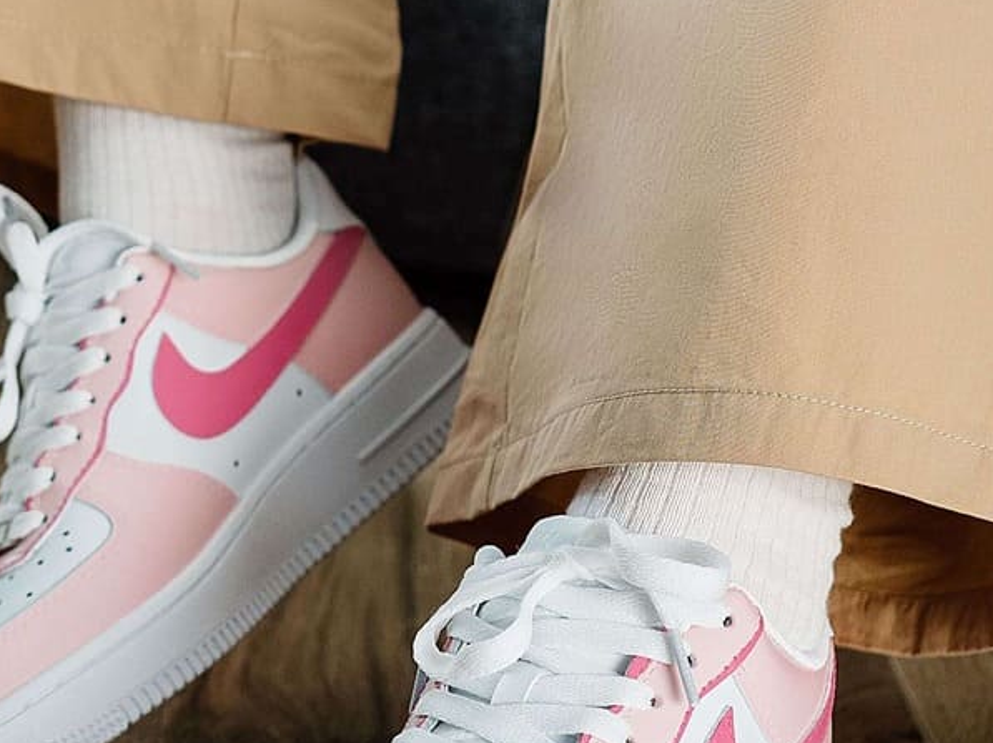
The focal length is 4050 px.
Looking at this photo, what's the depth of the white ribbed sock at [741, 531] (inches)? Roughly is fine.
about 46 in
